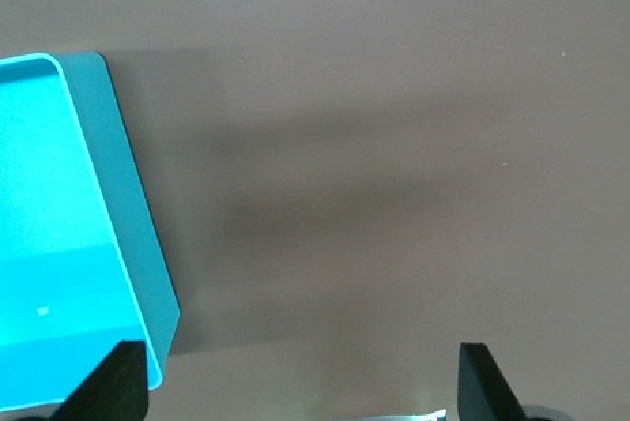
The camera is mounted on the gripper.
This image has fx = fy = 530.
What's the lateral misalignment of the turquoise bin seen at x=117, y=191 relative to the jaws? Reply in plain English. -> Measured sideways from the fingers, the position of the turquoise bin seen at x=117, y=191 is 0.185 m to the left.
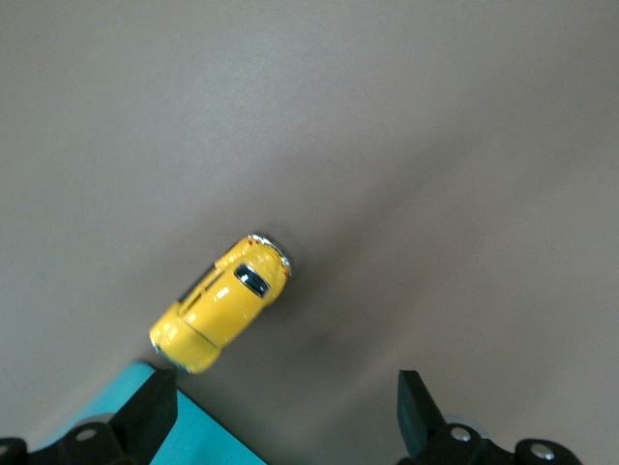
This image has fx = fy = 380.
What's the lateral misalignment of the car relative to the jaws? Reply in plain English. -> Measured sideways from the fingers, the position of the car is 0.046 m to the left.
